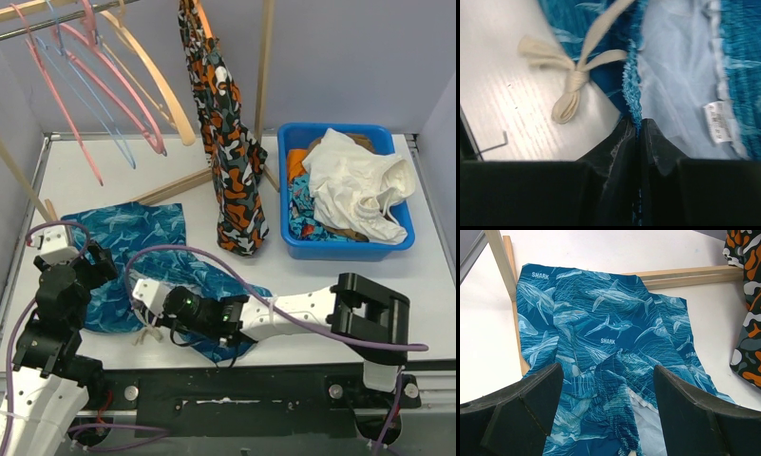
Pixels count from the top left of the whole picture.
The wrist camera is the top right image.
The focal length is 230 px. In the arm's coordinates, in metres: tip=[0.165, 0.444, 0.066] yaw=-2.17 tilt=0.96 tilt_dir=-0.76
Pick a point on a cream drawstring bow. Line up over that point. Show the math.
Cream drawstring bow: at (577, 69)
Where the gripper would land: (637, 123)
Offset right in the image ~ -0.040 m
Offset up in the image ~ 0.039 m
Image right, in the arm's axes = (cos(yaw), sin(yaw)) = (cos(-2.17), sin(-2.17)) = (-0.564, -0.826)
Image up, in the arm's axes = (-sin(yaw), cos(yaw)) = (0.826, -0.564)
Move = offset right * image right + offset up * image up = -0.040 * (-0.564, -0.826) + 0.039 * (0.826, -0.564) = (0.055, 0.011) m
Target = tip + move = (0.165, 0.444) + (0.055, 0.011) = (0.220, 0.455) m
Distance to move = sqrt(0.055**2 + 0.011**2) = 0.056 m
Lined up to begin with (within 0.02 m)? 0.056 >= 0.02, so no
